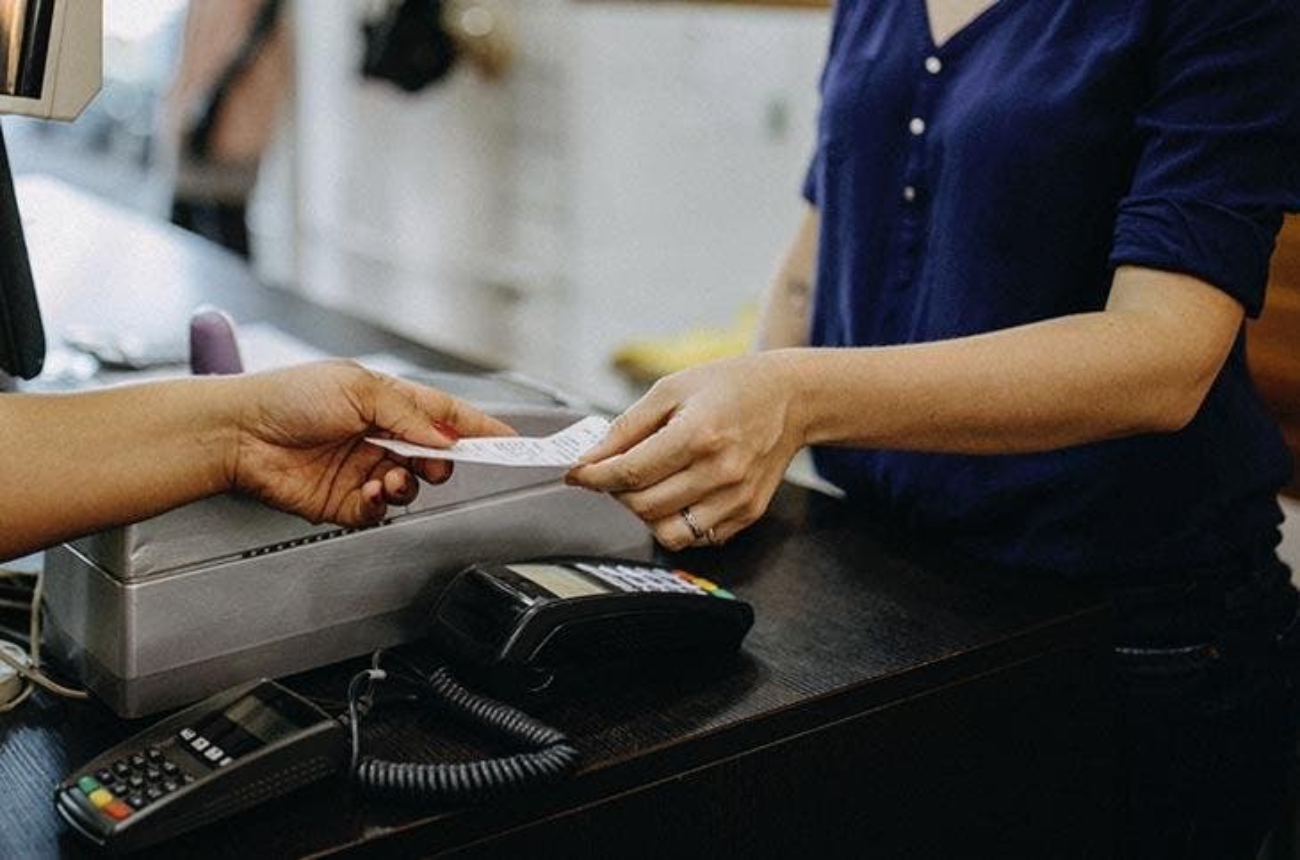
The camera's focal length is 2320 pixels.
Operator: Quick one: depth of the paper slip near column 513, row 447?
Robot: 1.29 m.
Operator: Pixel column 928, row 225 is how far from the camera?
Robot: 1.61 m.
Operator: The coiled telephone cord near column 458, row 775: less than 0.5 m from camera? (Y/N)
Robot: N.
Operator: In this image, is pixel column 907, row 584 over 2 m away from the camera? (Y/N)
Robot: N.
